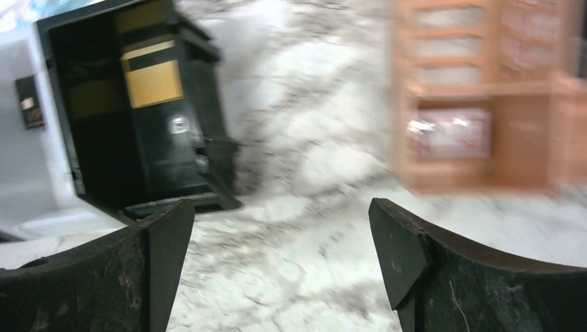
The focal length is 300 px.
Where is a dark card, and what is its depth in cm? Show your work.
Location: (31, 110)
Opposite edges: (24, 77), (35, 127)
Size in pixels = sqrt((35 - 24)**2 + (127 - 77)**2) = 51 px
True size ~ 5.6 cm
Depth = focal length * true size / size in pixels = 300 * 5.6 / 51 = 32.9 cm
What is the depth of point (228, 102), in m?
0.293
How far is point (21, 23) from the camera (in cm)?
32.4
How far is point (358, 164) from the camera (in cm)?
27.7
